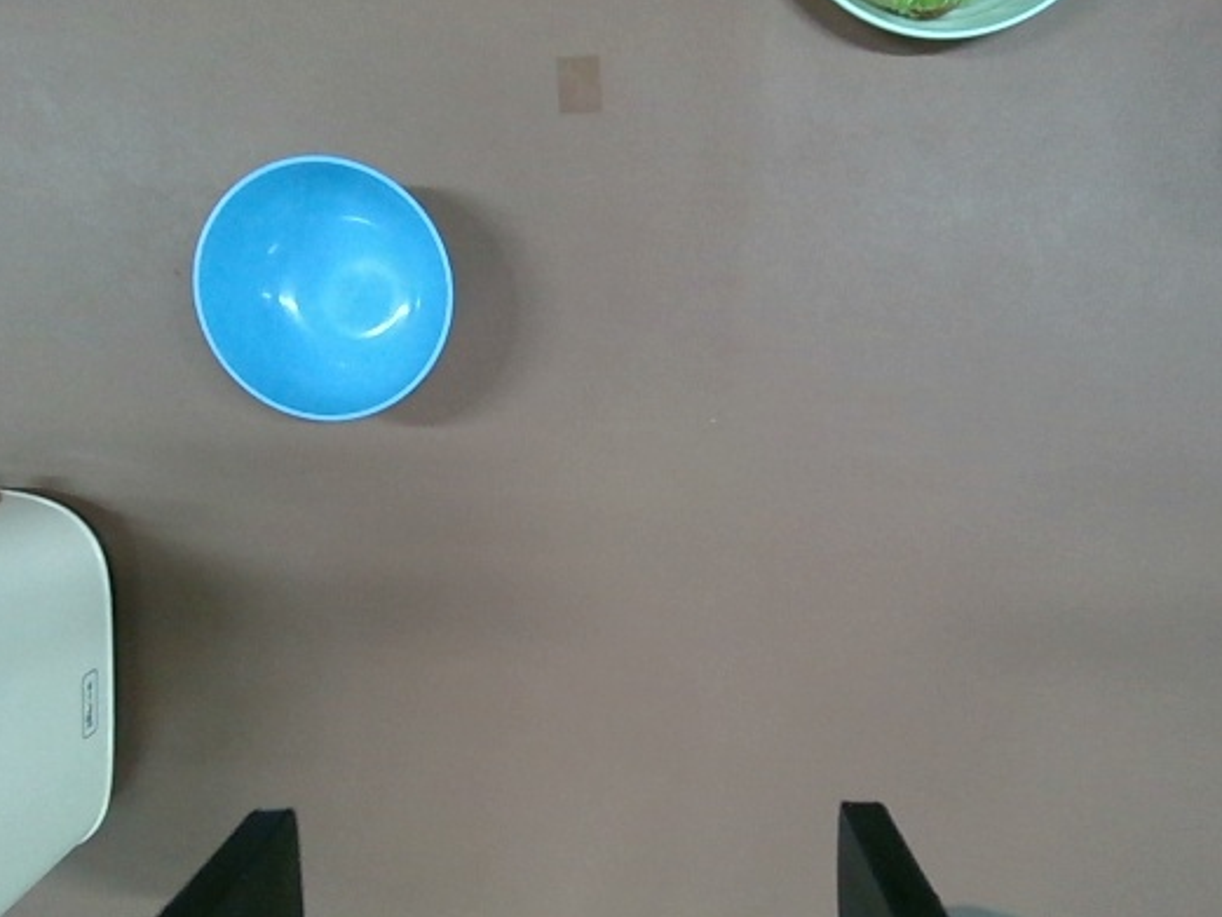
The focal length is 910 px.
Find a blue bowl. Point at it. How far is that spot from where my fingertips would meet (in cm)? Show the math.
Where the fingertips would meet: pixel (574, 822), depth ≈ 16.4 cm
Blue bowl: pixel (324, 270), depth ≈ 50.4 cm
Forward = object depth - fingertip depth = 50.4 - 16.4 = 34.0 cm
Right of the fingertips ≈ -16.0 cm
Down from the fingertips ≈ -17.8 cm
Straight-line distance = √(forward² + right² + down²) = √(34.0² + (-16.0)² + (-17.8)²) = 41.6 cm
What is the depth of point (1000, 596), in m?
0.56
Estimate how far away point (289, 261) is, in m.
0.50
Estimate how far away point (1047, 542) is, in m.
0.55
